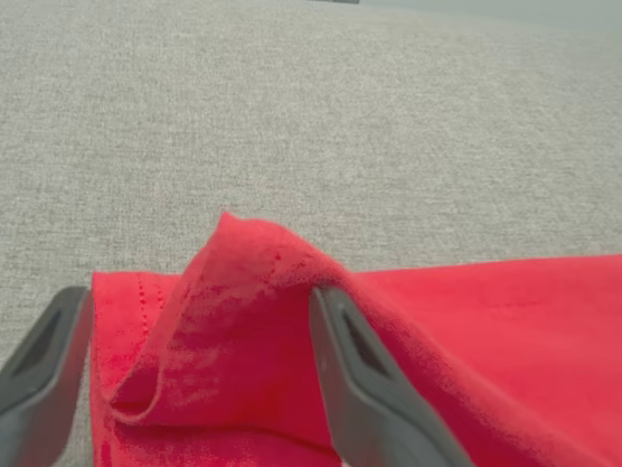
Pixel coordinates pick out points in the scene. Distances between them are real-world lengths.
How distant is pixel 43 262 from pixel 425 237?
135 mm

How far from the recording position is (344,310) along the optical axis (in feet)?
0.319

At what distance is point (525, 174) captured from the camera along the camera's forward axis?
257 mm

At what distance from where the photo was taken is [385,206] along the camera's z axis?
22.0cm

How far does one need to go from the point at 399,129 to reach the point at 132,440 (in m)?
0.187

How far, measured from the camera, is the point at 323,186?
22.1 cm

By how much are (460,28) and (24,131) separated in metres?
0.300

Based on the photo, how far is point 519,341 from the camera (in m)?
0.183

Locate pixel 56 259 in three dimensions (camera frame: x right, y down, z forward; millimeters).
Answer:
(-82, 8, 165)

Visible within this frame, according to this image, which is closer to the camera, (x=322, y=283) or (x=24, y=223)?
(x=322, y=283)

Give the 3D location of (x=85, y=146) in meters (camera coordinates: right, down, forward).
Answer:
(-0.090, -0.036, 0.210)

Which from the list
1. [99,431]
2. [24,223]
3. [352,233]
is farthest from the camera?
[352,233]

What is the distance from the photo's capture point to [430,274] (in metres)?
0.196

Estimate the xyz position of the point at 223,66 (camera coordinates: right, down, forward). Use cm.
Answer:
(-4.4, -8.5, 28.1)

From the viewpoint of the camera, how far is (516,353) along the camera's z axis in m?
0.177

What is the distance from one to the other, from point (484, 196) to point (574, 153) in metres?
0.067

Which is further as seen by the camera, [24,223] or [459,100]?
[459,100]

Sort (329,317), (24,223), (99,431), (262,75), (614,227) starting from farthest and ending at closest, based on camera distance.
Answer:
(262,75) → (614,227) → (24,223) → (99,431) → (329,317)

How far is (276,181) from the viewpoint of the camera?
217mm

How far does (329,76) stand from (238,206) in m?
0.119

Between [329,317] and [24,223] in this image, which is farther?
[24,223]

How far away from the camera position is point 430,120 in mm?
276

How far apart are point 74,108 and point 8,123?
0.097ft
